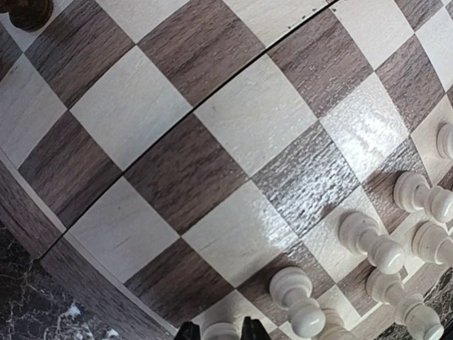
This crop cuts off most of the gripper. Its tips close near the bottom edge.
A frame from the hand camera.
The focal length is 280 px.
Q1. How far must I translate sideways so my jaws align with the checkered wooden board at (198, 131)?
A1. Left by 0.008 metres.

Q2. From this vantage point, how far off is the checkered wooden board?
A2. 0.087 metres.

Q3. vertical offset of the checkered wooden board from the tool axis in the gripper frame?
A3. Up by 0.067 metres.

